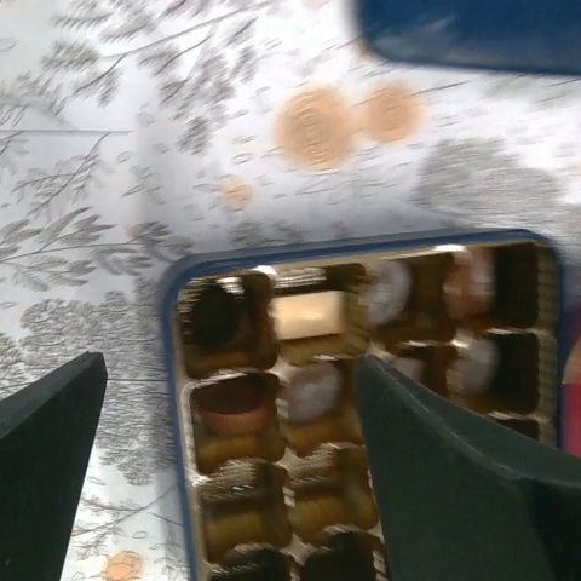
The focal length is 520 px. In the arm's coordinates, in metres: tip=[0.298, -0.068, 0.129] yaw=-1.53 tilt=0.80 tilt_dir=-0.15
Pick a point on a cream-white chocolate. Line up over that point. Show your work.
Cream-white chocolate: at (308, 314)
Spot straight below the gripper: (193, 320)
Offset right in the picture ≈ 0.056 m
Offset up in the picture ≈ 0.001 m
Picture right, in the arm's axes = (cos(yaw), sin(yaw)) = (cos(-1.53), sin(-1.53)) = (0.041, -0.999)
Picture up, in the arm's axes = (-sin(yaw), cos(yaw)) = (0.999, 0.041)
Move = offset right * picture right + offset up * picture up = 0.056 * (0.041, -0.999) + 0.001 * (0.999, 0.041) = (0.003, -0.056) m
Target = tip + move = (0.298, -0.068) + (0.003, -0.056) = (0.301, -0.124) m
Distance to move = sqrt(0.003^2 + (-0.056)^2) = 0.056 m
Lined up to begin with (within 0.02 m)? 0.056 >= 0.02, so no
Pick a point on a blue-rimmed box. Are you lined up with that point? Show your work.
Blue-rimmed box: at (528, 260)
Spot straight below the gripper: (193, 320)
Offset right in the picture ≈ 0.152 m
Offset up in the picture ≈ 0.027 m
Picture right, in the arm's axes = (cos(yaw), sin(yaw)) = (cos(-1.53), sin(-1.53)) = (0.041, -0.999)
Picture up, in the arm's axes = (-sin(yaw), cos(yaw)) = (0.999, 0.041)
Move = offset right * picture right + offset up * picture up = 0.152 * (0.041, -0.999) + 0.027 * (0.999, 0.041) = (0.033, -0.151) m
Target = tip + move = (0.298, -0.068) + (0.033, -0.151) = (0.331, -0.219) m
Distance to move = sqrt(0.033^2 + (-0.151)^2) = 0.155 m
Lined up (within 0.02 m)? 0.155 >= 0.02, so no
